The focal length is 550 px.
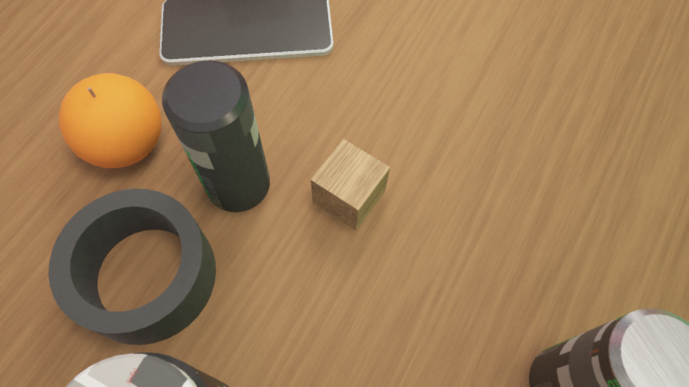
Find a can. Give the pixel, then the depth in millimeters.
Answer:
(218,133), 331 millimeters

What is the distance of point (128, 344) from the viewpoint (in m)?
0.400

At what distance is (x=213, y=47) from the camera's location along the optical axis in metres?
0.503

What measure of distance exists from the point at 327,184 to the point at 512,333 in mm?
178

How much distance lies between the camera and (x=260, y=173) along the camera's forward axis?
41.0cm

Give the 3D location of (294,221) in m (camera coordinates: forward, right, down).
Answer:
(0.443, -0.041, 0.023)

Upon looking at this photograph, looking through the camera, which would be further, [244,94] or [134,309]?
[134,309]

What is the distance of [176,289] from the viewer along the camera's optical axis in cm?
37.0

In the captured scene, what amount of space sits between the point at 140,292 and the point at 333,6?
320 millimetres

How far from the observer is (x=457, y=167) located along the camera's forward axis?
46.5cm

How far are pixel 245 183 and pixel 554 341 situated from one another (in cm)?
25.8

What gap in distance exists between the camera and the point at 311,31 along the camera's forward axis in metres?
0.513

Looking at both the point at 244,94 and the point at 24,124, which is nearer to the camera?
the point at 244,94

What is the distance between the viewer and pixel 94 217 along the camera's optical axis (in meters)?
0.390

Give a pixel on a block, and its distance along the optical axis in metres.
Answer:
(349,183), 0.409 metres

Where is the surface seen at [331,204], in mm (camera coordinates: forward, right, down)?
(427, -11, 9)

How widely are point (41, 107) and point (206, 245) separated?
21.7 centimetres

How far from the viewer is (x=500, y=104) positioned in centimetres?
49.3

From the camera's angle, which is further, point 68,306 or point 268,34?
point 268,34
